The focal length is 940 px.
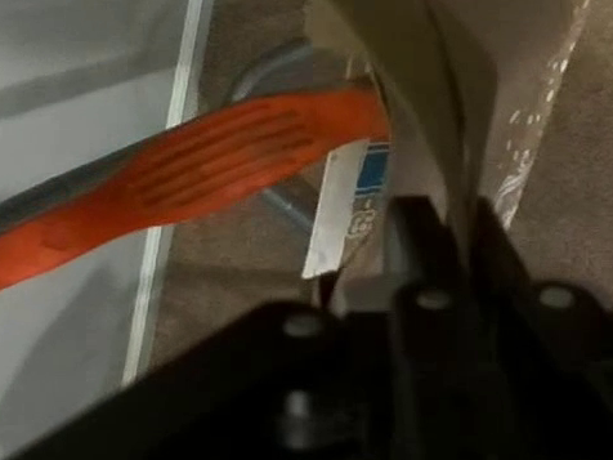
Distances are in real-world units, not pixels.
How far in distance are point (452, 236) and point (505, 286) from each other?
2.0 centimetres

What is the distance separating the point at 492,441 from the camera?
0.094 m

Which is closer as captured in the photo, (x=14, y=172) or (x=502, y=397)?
(x=502, y=397)

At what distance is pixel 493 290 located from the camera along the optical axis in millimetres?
145

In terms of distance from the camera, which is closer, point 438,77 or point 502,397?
point 502,397

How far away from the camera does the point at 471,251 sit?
161 mm

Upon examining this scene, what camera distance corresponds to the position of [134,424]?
0.335ft

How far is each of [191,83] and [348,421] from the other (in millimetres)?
1249

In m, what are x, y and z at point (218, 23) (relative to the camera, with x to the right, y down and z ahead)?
(-0.128, -0.298, 1.346)

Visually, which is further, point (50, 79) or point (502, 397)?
point (50, 79)

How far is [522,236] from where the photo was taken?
1344 millimetres

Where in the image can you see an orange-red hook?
[169,182]

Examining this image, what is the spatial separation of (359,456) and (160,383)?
0.107 ft

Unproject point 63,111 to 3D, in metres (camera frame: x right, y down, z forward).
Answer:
(-0.259, -0.127, 0.993)

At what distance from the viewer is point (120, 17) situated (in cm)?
106.4

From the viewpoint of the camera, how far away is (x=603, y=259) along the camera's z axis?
1328mm

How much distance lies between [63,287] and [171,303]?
35.7 cm

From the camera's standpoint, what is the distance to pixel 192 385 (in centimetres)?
10.9
